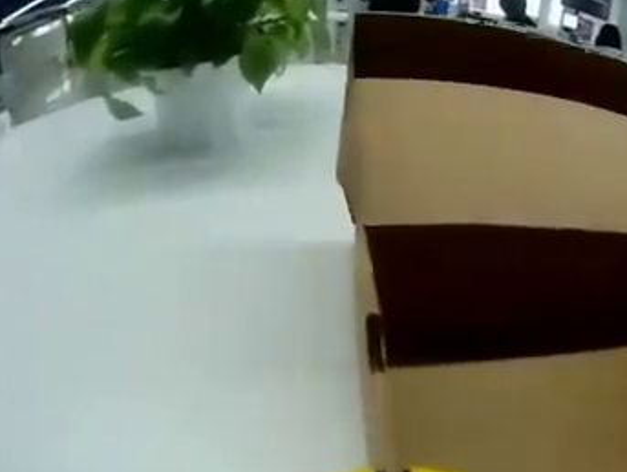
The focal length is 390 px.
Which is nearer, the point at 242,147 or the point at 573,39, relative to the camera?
the point at 242,147

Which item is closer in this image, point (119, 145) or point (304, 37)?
point (304, 37)

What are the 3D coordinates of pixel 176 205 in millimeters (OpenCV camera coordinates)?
(-153, -37, 412)

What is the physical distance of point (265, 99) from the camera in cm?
72.0

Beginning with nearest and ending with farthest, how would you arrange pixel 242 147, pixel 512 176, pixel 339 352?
pixel 512 176
pixel 339 352
pixel 242 147

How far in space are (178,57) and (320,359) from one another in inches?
14.95

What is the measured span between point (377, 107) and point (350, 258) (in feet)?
0.427

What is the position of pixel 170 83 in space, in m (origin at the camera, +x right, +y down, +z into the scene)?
(-0.190, -0.200, 0.451)

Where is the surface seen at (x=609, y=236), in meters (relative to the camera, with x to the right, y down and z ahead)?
(0.177, -0.006, 0.184)

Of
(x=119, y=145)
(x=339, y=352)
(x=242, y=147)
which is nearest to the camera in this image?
(x=339, y=352)

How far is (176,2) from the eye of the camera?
0.362 m

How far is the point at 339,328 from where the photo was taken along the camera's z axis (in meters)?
0.258

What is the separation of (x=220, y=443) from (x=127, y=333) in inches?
4.87

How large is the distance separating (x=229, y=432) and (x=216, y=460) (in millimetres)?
19

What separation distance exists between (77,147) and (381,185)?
2.303 feet

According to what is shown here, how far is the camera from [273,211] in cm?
38.5

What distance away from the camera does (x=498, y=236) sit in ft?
0.613

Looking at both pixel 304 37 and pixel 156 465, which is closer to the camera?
pixel 156 465

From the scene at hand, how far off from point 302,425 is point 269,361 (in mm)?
51

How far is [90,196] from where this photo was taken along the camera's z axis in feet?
1.523

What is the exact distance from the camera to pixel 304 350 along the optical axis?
245 millimetres

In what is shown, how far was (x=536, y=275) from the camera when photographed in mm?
203

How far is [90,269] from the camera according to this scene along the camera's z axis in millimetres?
336
